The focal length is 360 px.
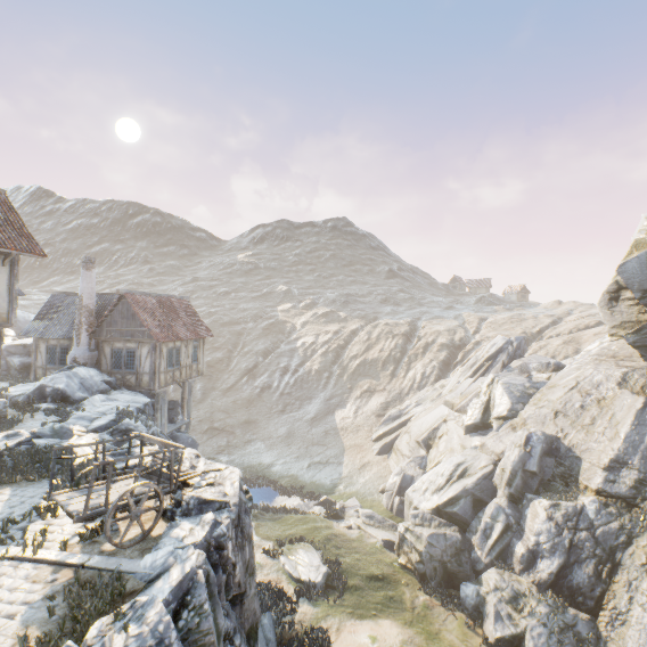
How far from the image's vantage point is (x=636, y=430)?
17.3 meters

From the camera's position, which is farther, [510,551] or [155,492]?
[510,551]

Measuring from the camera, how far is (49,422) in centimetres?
1455

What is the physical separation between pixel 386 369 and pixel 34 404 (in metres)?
38.7

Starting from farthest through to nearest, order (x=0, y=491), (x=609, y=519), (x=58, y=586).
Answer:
(x=609, y=519), (x=0, y=491), (x=58, y=586)

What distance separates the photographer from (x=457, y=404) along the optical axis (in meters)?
32.2

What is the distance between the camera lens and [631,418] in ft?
57.8

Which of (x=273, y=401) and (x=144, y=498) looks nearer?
(x=144, y=498)

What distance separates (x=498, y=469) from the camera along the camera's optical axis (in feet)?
70.6

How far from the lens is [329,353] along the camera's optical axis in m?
54.7

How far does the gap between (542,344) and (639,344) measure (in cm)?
2385

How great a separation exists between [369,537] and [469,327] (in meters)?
42.7

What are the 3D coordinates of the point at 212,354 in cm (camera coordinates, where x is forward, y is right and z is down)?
(5561, -1679, 472)

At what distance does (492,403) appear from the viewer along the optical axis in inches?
1064

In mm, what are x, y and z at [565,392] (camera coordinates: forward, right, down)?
(22768, 15084, 4286)

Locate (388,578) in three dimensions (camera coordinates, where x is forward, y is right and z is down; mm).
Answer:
(18861, 3299, 12774)

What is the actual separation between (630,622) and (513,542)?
500cm

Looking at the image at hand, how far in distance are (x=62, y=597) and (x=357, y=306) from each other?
71.2 metres

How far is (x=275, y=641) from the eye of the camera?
13520mm

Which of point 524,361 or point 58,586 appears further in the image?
point 524,361

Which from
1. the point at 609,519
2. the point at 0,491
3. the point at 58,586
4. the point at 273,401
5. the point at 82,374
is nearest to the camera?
the point at 58,586

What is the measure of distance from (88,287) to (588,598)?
29538 millimetres

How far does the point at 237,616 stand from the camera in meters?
7.96
